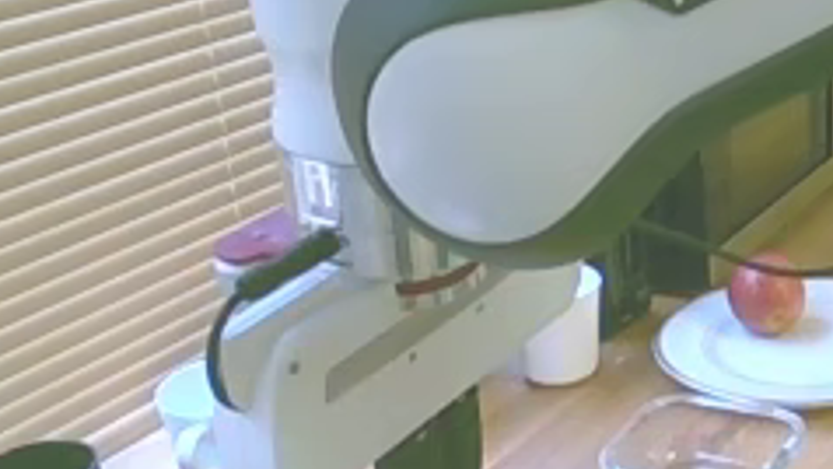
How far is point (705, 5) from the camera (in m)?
0.35
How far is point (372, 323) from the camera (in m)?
0.53
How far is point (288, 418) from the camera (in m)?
0.51
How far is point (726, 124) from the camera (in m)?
0.37
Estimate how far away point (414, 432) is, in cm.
58.6
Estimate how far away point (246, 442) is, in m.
0.51
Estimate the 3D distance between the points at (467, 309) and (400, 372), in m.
0.04
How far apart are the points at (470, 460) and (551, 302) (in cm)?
8.1
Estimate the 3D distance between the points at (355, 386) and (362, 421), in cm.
1.7
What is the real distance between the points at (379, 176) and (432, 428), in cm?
21.8
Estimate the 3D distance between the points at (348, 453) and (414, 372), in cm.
4.5
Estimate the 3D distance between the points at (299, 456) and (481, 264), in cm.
14.6
